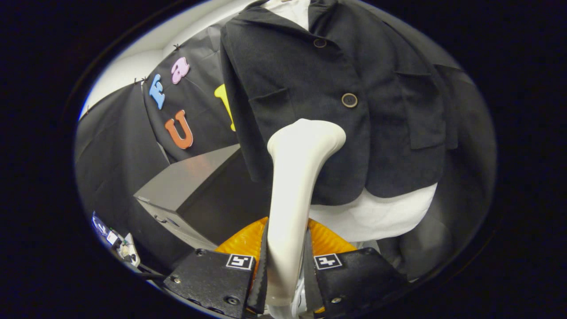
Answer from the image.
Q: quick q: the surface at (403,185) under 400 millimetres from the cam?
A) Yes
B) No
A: A
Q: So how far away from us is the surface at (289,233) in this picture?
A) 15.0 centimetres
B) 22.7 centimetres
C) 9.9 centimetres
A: C
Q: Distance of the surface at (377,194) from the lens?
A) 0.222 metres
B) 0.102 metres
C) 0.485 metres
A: A
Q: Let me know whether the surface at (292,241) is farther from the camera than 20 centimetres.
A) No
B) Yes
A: A
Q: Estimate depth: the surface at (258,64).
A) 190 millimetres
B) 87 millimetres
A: A
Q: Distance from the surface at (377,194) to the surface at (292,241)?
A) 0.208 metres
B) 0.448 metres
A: A
